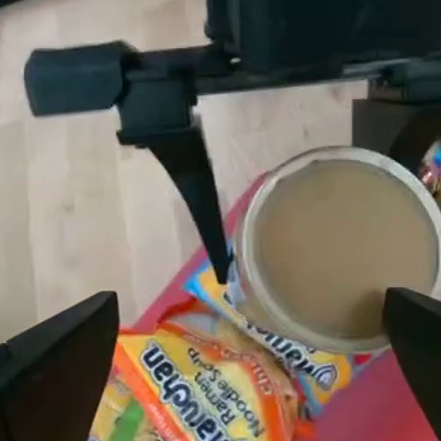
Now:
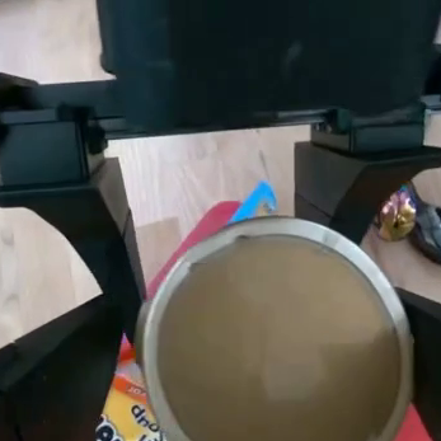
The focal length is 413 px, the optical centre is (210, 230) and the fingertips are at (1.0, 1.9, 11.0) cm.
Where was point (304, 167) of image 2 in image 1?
[360, 119]
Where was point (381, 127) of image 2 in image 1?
[432, 80]
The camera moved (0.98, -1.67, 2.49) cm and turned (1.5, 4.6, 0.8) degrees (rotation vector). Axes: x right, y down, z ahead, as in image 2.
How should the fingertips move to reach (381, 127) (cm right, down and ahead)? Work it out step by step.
Same point in image 1: (432, 80)
Lens distortion: small
With the camera's turn undone = (432, 80) rotated by (-1.5, -4.6, -0.8) degrees = (387, 95)
Disparity in y = 95 - 127 = -32 px
Pixels from centre = 95 - 230 = -135 px
Depth = (focal length * move down - pixels from centre * move ahead) / disparity = (413 * (-1.67) - (-135) * 2.49) / (-32) = (-689.71 - (-336.15)) / (-32) = -353.56 / (-32) = 11.0 cm
Right of the camera = (x - centre x) * depth / focal length = (381 - 210) * 11.0 / 413 = 4.6 cm
Down from the camera = (y - centre y) * depth / focal length = (127 - 230) * 11.0 / 413 = -2.7 cm
From the fingertips = (right, down, depth) - fingertips = (4.6, -2.7, 11.0) - (1.0, 1.9, 11.0) = (3.6, -4.6, 0.0) cm
If I closed now, would that point be between the fingertips? no
